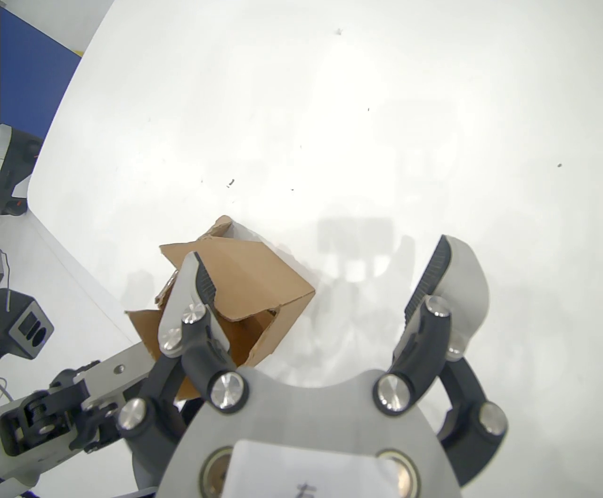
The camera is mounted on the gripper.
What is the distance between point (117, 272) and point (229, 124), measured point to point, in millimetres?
~252 mm

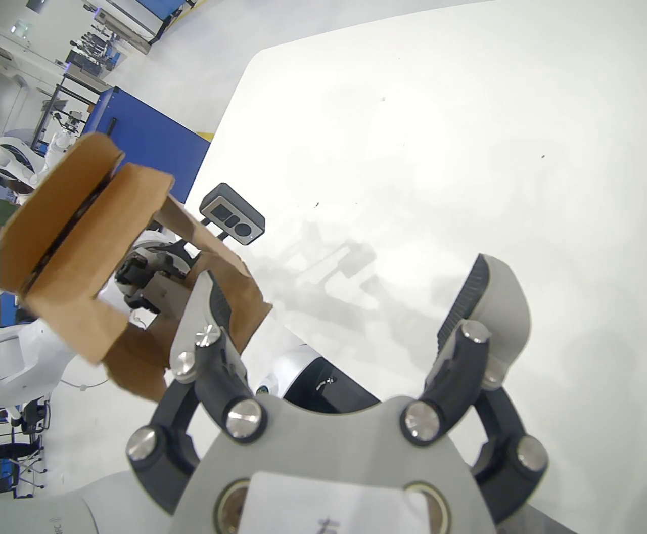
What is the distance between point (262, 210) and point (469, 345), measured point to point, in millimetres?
~478 mm

